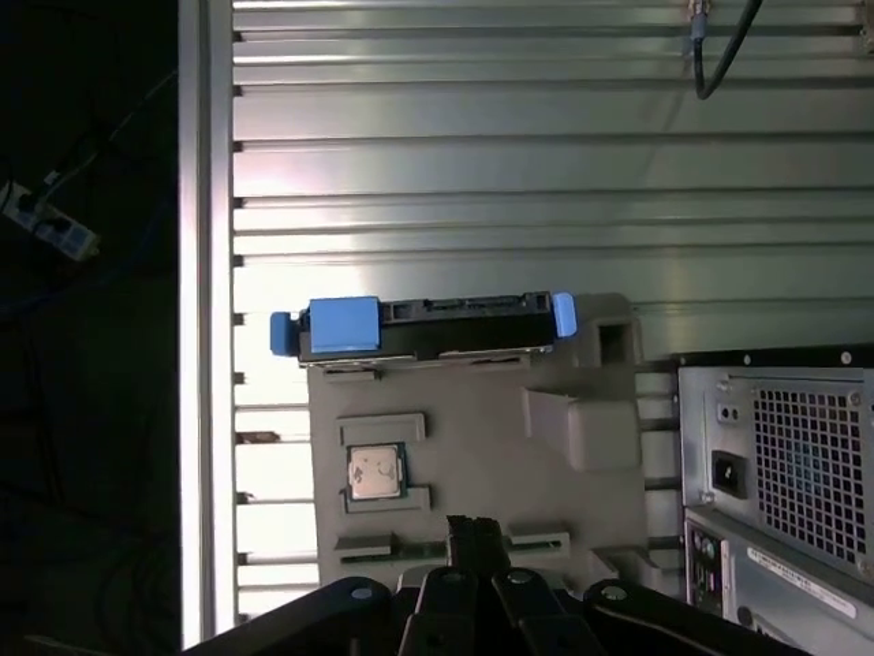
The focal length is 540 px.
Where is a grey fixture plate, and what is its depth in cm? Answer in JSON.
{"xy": [464, 451], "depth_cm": 35.3}
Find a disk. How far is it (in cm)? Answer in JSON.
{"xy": [422, 330], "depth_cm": 21.0}
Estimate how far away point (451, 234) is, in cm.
36.8
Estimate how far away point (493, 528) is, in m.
0.146
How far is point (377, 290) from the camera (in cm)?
36.5
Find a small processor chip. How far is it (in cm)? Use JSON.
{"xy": [374, 473], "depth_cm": 34.2}
